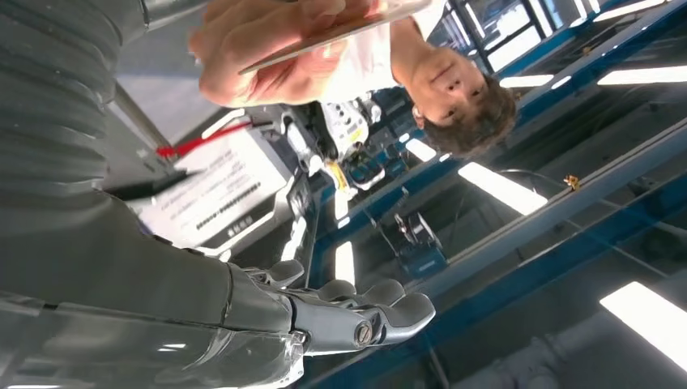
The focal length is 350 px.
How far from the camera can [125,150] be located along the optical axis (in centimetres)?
127.9

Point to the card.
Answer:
[339, 31]

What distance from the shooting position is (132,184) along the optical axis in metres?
1.227

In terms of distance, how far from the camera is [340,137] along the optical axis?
6.882 ft

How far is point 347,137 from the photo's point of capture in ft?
6.940
